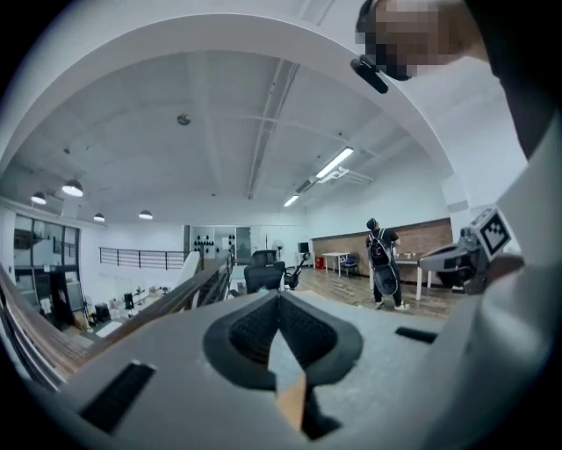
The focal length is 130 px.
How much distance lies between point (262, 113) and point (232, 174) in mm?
2516

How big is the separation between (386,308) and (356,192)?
10.917 feet

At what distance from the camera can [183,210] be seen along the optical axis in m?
4.804

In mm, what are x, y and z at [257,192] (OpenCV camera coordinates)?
(-920, -1370, 5517)

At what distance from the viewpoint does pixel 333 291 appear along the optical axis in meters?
2.781

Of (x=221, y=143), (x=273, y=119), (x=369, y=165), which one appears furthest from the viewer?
(x=369, y=165)

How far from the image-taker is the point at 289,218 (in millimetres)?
6023

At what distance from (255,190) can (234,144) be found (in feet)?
7.797

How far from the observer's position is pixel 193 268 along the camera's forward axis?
13.108 ft

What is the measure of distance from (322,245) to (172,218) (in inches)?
249.47

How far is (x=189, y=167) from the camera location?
131.67 inches

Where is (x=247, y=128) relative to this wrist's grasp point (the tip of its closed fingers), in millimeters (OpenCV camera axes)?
(-665, -2030, 2218)

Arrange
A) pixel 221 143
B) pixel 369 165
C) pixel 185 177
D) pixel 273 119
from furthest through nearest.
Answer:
pixel 185 177
pixel 369 165
pixel 221 143
pixel 273 119

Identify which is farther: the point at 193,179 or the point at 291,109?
the point at 193,179

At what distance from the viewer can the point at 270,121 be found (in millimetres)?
2145

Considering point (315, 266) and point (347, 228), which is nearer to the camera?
point (347, 228)

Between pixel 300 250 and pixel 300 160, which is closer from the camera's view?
pixel 300 160

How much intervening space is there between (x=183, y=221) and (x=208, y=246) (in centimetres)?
167.9

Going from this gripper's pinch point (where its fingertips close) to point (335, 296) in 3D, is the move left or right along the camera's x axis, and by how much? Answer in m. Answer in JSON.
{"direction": "right", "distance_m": 1.192}

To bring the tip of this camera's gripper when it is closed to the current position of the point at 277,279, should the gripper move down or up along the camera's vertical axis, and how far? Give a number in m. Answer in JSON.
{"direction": "down", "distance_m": 0.603}

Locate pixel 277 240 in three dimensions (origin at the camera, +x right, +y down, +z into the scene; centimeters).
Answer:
(-9.9, 68.2, 578.9)

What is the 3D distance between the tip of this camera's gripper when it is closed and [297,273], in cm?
281.8

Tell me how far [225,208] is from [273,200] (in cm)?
219.2

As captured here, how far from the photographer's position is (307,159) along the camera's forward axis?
3401 mm

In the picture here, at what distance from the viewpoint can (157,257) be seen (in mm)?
4142

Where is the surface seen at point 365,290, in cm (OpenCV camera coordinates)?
(195.9, 148.8, 250.9)

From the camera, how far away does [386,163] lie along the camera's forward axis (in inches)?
109.73
